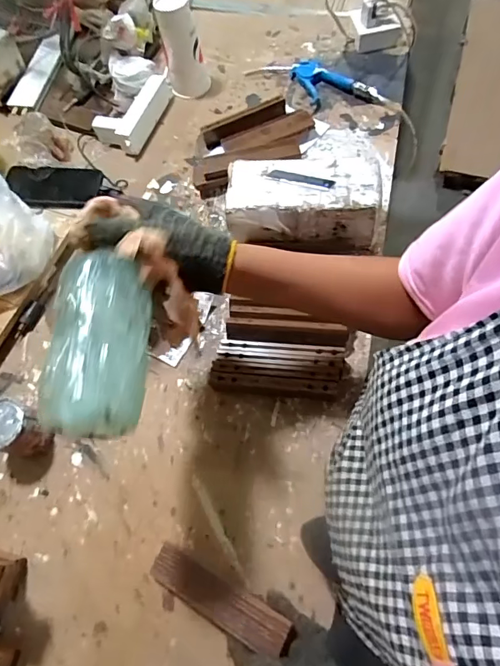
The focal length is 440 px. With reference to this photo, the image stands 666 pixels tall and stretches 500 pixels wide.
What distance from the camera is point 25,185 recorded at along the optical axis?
81.7cm

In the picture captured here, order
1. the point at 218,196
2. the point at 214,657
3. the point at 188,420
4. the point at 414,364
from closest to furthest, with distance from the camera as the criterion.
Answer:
the point at 414,364 → the point at 214,657 → the point at 188,420 → the point at 218,196

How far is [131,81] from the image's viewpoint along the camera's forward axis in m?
0.873

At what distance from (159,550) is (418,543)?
378mm

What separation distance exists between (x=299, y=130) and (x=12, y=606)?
2.715 feet

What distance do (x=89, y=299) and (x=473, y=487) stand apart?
0.318m

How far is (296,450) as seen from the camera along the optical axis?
23.06 inches

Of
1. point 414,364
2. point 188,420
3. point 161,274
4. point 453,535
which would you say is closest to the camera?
point 453,535

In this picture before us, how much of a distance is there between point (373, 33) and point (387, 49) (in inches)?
1.75

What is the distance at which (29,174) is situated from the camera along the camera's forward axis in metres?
0.807

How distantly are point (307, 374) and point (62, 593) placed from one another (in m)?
0.397

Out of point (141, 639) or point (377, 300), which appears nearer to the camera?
point (377, 300)

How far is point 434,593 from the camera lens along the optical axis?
26.3 centimetres

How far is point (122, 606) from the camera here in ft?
1.787

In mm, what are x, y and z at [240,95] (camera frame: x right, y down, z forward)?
(-18, -501, 901)

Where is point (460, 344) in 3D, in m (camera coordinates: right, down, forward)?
(0.129, 0.005, 0.268)

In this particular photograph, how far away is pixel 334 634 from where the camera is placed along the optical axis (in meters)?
0.464

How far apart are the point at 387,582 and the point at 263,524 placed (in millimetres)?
267

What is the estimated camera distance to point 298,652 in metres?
0.484

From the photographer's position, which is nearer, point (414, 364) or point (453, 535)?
point (453, 535)

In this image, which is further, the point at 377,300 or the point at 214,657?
the point at 214,657

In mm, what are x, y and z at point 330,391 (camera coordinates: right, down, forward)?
(108, 75, 592)

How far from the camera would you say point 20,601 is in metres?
0.558
